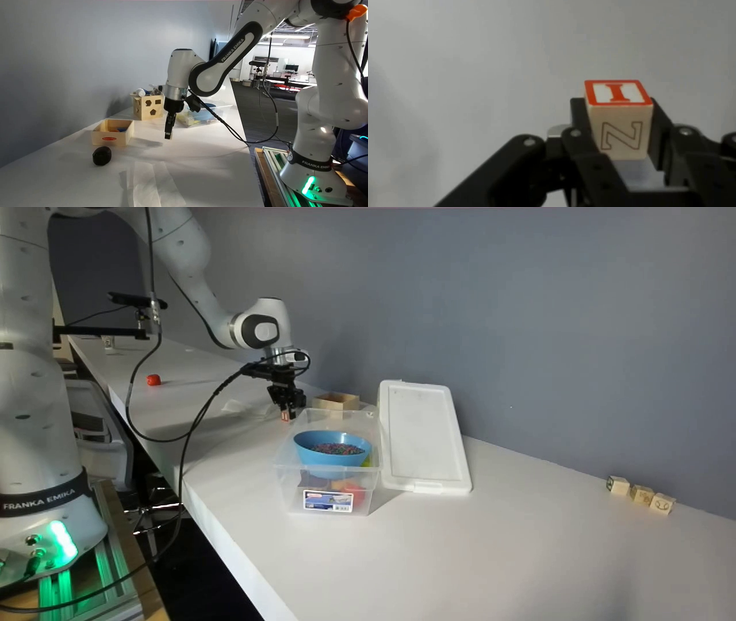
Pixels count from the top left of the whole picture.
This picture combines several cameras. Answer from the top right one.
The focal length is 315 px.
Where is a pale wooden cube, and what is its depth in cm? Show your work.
Pixel: (625, 134)
Endpoints: (619, 79), (619, 160)
Span in the image = 160 − 79 = 81 px
Physical span ≈ 4.1 cm
Depth = focal length × physical span ÷ span in the image = 315 × 4.1 ÷ 81 = 15.9 cm
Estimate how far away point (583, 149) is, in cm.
11.5
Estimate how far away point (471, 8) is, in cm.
18.7
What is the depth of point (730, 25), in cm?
18.5
